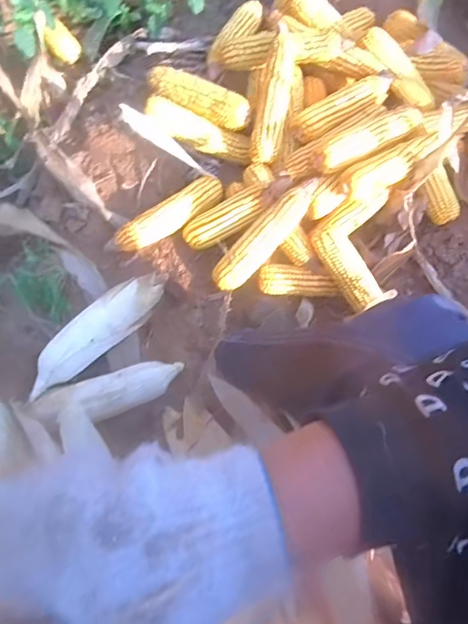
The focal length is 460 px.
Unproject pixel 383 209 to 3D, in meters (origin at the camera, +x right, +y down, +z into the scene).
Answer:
(0.278, -0.190, 0.860)

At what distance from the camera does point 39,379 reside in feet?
2.257

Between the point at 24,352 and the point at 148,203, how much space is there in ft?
1.051

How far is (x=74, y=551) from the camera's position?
0.177 metres

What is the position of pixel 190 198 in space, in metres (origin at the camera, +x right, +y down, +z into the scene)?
(-0.074, -0.194, 0.788)

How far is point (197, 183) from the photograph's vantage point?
0.808 meters

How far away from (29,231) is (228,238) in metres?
0.314

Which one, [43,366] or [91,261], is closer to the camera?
[43,366]

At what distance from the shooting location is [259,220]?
74.4 centimetres

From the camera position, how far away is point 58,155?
2.528 ft

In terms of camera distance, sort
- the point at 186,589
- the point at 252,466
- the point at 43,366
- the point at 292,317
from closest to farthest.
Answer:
the point at 186,589
the point at 252,466
the point at 43,366
the point at 292,317

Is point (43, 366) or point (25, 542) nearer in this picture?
point (25, 542)

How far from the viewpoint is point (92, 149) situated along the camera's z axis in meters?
0.815

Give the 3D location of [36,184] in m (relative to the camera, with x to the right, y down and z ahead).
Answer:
(-0.344, -0.222, 0.807)

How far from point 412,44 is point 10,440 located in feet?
3.227

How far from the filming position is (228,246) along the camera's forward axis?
2.486 ft

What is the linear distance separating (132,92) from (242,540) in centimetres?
88.5

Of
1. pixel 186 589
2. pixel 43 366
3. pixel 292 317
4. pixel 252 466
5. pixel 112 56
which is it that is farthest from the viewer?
pixel 112 56

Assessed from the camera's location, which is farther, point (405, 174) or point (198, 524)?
point (405, 174)

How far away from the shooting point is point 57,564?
6.92 inches

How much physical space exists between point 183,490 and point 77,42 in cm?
95.4

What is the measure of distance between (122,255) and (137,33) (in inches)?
17.76

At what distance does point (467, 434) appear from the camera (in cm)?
21.7
